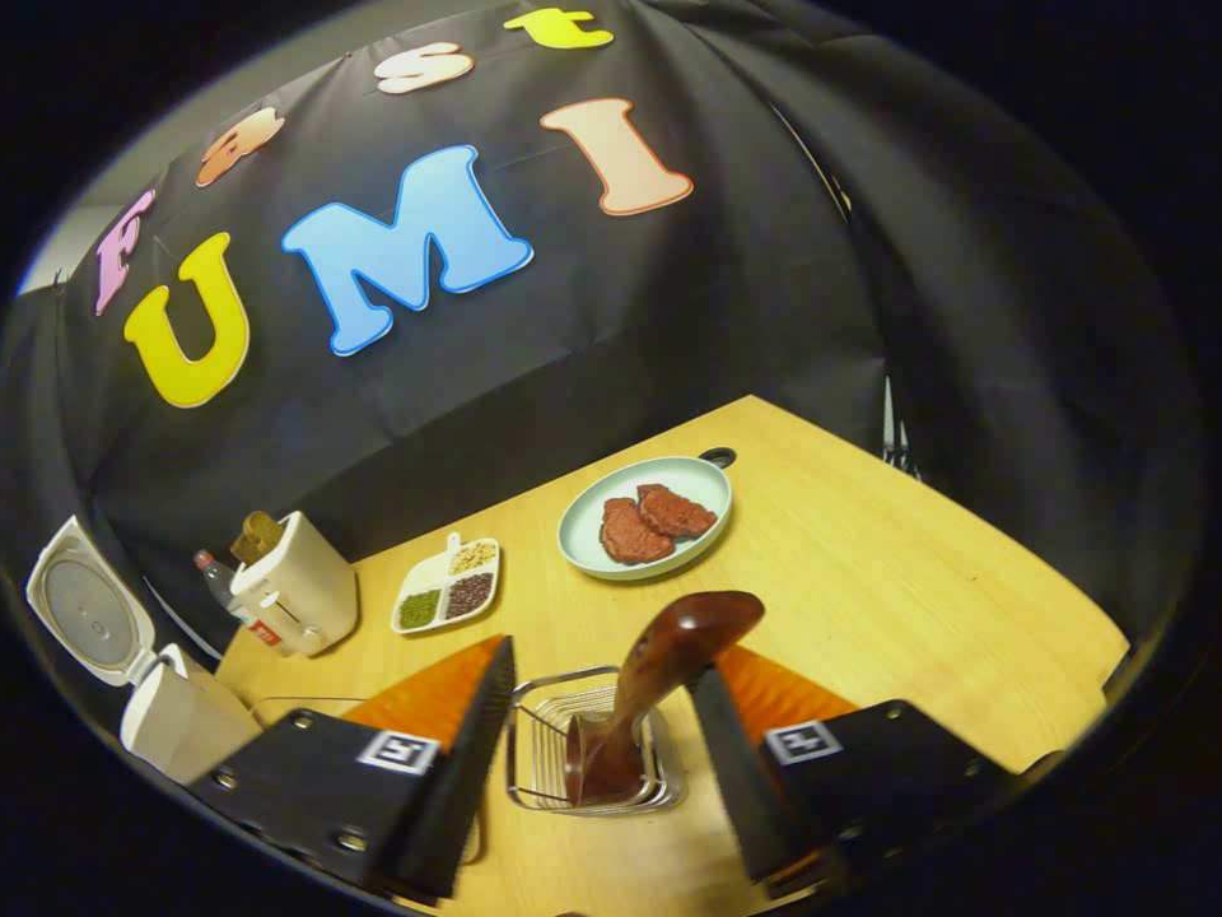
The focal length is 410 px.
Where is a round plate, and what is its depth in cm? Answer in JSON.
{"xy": [691, 475], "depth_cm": 47.7}
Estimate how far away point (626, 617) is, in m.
0.349
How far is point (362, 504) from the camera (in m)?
0.617
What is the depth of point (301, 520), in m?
0.526
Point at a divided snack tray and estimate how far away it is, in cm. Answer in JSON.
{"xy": [430, 575], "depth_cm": 51.7}
